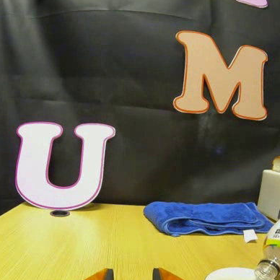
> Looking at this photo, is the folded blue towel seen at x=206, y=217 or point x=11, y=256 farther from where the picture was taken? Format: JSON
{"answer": "folded blue towel seen at x=206, y=217"}
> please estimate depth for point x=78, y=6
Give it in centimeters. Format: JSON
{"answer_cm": 66.8}
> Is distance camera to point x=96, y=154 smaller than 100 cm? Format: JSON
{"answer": true}
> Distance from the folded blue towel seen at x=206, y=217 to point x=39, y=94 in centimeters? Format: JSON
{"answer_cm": 63.3}
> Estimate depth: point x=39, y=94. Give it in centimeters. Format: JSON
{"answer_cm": 66.8}
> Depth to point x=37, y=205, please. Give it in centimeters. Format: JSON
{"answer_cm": 59.9}
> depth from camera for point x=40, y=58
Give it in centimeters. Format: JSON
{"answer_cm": 66.1}
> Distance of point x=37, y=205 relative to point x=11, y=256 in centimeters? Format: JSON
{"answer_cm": 31.7}
